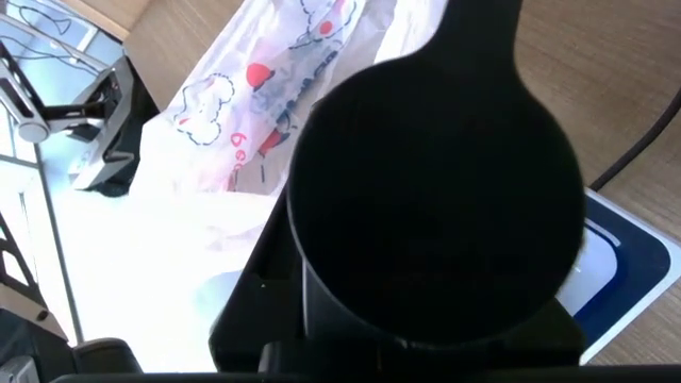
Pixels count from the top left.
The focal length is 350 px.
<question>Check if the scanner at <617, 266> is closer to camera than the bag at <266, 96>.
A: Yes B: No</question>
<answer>A: Yes</answer>
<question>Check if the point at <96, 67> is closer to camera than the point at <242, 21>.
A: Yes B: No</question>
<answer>B: No</answer>
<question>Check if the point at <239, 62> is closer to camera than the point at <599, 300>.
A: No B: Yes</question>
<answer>A: No</answer>
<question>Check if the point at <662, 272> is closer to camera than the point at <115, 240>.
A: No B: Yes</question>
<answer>B: Yes</answer>
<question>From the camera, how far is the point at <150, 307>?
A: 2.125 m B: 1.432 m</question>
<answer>B: 1.432 m</answer>
